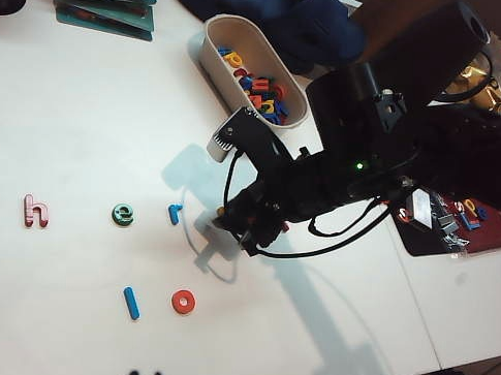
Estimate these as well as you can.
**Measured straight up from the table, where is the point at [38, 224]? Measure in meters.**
It's 0.000 m up.

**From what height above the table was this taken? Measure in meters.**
It's 0.430 m up.

